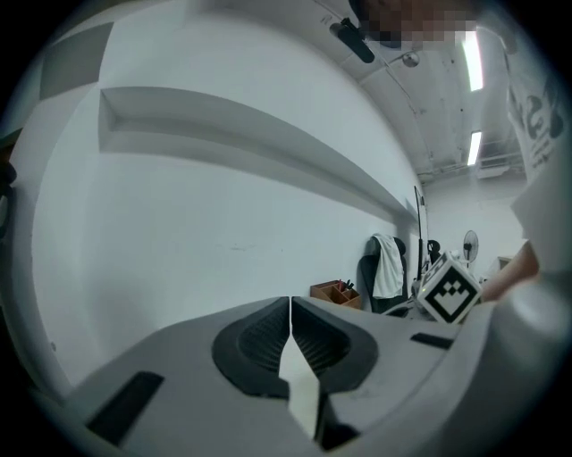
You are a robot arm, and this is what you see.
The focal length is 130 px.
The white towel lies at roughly 76 cm from the camera.
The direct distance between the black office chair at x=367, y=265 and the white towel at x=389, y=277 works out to 17 cm.
